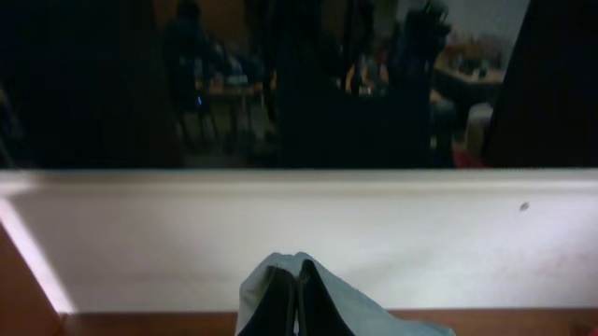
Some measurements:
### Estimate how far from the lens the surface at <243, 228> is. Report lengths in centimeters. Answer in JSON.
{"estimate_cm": 63.0}

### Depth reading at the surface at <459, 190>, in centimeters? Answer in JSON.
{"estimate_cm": 59.9}

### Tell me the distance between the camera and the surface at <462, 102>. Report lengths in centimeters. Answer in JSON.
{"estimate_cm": 58.5}

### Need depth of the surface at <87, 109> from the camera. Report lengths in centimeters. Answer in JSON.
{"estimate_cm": 57.5}

